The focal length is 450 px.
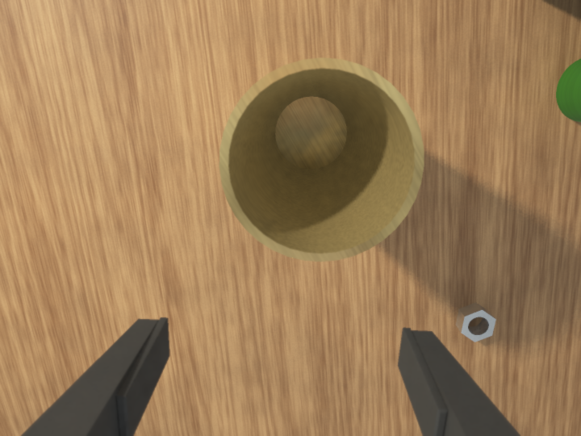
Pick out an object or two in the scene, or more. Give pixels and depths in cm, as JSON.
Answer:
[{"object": "cup", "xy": [321, 159], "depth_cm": 25.1}, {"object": "nut", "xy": [481, 328], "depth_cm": 27.8}]

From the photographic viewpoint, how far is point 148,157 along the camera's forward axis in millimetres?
256

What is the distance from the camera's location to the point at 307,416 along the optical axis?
0.304 metres

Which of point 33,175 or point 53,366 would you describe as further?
point 53,366

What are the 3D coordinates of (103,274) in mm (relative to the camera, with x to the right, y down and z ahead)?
(-116, 35, 277)

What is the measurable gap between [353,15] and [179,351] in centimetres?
22.8

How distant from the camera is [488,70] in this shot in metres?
0.241

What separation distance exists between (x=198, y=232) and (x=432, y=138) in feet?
0.482

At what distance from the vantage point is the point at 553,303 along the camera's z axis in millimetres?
278

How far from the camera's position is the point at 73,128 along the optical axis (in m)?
0.253

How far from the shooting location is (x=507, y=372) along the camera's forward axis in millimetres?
292

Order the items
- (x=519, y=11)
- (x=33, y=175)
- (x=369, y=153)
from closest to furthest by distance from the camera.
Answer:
1. (x=369, y=153)
2. (x=519, y=11)
3. (x=33, y=175)

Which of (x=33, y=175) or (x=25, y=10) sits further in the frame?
(x=33, y=175)

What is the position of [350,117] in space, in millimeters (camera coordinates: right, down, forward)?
(30, -51, 225)

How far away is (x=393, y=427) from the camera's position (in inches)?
12.03

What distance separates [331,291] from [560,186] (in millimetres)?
147

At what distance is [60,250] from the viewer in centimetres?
27.3

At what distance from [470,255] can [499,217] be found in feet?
0.092
